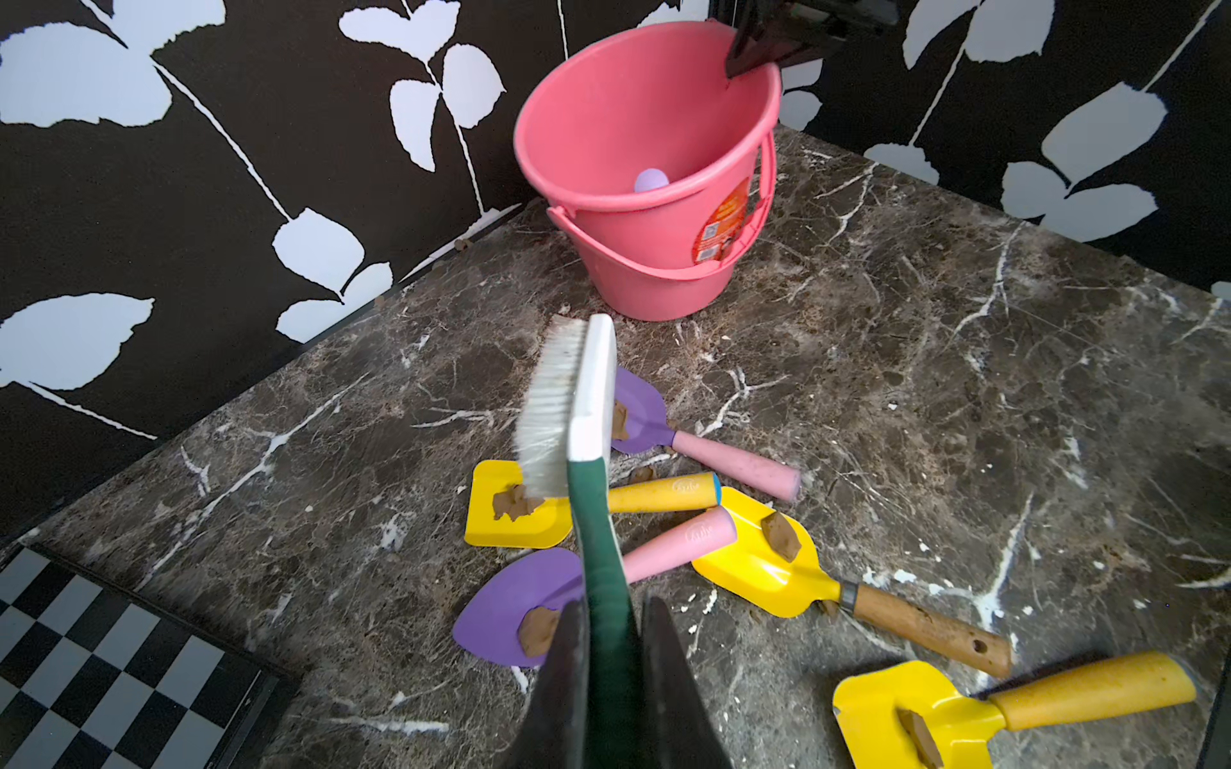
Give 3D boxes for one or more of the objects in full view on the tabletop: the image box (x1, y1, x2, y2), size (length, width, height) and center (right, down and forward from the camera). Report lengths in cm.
yellow shovel: [693, 487, 1012, 678], [18.0, 6.5, 4.1], [15.4, 12.6, 30.8] cm

